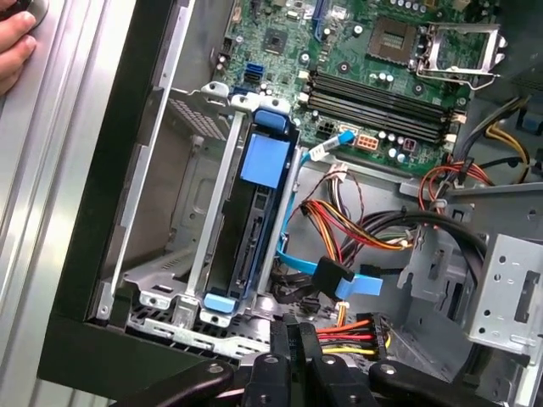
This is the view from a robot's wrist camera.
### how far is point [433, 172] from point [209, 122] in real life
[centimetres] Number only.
21.7

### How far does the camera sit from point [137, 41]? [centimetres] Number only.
17.1

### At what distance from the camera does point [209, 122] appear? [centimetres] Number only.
25.6

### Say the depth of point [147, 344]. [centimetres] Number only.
17.2

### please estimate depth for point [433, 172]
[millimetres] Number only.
322

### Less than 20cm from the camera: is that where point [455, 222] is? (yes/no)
no

